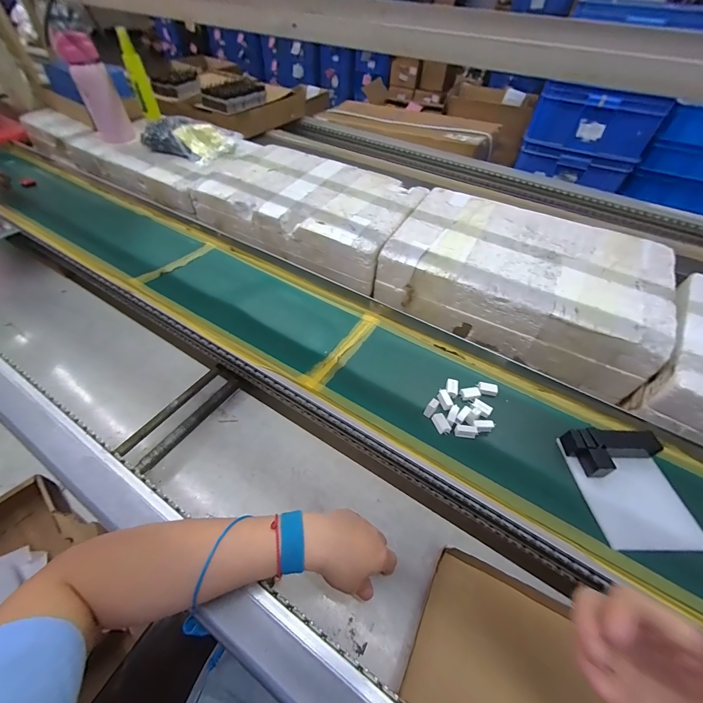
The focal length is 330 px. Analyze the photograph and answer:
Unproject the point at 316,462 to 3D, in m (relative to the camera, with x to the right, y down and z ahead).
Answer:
(-0.054, 0.170, 0.502)

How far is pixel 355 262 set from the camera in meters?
0.609

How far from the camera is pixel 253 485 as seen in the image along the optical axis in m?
0.476

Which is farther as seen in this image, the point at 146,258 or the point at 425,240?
the point at 146,258

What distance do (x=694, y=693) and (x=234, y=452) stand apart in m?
0.503

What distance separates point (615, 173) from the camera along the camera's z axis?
4.395 feet

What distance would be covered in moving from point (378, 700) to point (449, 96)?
2406mm

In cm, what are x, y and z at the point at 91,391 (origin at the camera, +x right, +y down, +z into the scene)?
(-47.4, 7.3, 59.5)

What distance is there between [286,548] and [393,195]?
0.673 m

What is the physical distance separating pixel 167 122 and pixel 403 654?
1.162 meters

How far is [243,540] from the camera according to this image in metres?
0.286

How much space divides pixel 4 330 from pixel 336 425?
75.2 cm

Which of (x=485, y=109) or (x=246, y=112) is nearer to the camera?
(x=246, y=112)

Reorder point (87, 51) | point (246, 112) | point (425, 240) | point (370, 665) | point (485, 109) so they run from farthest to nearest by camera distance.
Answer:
point (485, 109), point (246, 112), point (87, 51), point (425, 240), point (370, 665)

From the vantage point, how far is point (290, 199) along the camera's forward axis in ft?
2.256

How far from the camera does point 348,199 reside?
2.258 ft

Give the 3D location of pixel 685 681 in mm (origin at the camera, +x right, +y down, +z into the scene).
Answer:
(211, 208, 206)

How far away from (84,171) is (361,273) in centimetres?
94.4

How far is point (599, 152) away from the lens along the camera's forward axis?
1.311 meters

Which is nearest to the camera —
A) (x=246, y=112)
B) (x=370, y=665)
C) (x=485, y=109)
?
(x=370, y=665)

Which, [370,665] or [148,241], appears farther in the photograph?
[148,241]

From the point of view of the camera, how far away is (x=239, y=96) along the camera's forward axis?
110.8 cm

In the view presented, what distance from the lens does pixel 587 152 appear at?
52.21 inches
